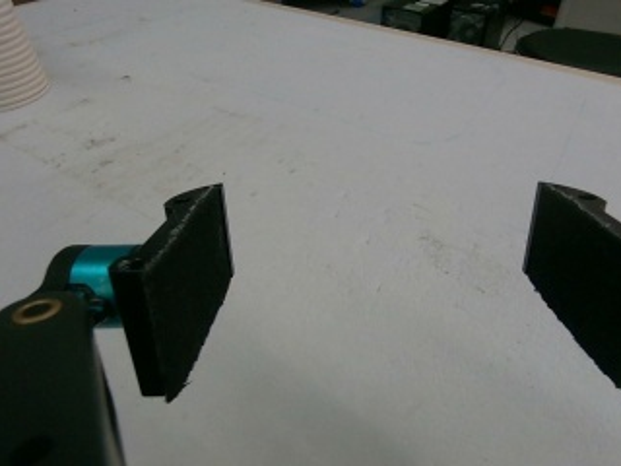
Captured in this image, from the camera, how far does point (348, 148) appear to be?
0.297 metres

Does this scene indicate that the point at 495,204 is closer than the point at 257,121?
Yes

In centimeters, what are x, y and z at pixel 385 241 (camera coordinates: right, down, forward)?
(4.1, 0.5, 22.7)

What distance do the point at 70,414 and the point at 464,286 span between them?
184 mm

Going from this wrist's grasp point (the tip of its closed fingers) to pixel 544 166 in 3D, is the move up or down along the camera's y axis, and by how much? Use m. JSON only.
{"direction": "up", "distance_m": 0.052}

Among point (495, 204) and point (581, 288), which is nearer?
point (581, 288)

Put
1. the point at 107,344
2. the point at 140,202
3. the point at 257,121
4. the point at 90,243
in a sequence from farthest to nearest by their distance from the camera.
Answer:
the point at 257,121 → the point at 140,202 → the point at 90,243 → the point at 107,344

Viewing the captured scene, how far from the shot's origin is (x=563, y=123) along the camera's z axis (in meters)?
0.314

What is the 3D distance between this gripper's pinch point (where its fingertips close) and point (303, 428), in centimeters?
8.4

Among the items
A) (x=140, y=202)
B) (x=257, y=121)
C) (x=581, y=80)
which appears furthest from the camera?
(x=581, y=80)

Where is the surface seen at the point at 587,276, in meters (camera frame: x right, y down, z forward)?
(0.058, 0.009, 0.084)

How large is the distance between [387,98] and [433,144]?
0.256 feet

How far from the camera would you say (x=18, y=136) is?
327mm

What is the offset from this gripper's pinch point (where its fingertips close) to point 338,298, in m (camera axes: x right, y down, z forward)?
(-0.004, 0.025, 0.090)

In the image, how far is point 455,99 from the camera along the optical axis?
0.346 m

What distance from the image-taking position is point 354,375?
0.172 meters

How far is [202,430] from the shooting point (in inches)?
6.30

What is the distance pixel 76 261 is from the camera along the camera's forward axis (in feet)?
0.284

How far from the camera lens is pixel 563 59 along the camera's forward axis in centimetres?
95.5

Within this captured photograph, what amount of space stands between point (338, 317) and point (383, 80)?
0.856 feet

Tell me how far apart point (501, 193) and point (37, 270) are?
10.31 inches

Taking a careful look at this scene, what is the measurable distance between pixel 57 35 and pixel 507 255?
1.730 ft

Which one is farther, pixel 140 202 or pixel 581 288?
pixel 140 202

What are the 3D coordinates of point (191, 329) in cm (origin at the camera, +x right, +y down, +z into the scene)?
(-2.4, 2.0, 8.9)

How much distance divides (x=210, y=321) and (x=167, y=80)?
0.351m

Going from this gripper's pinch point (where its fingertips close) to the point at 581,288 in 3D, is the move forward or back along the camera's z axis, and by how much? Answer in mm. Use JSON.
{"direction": "back", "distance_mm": 26}

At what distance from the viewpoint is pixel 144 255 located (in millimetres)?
78
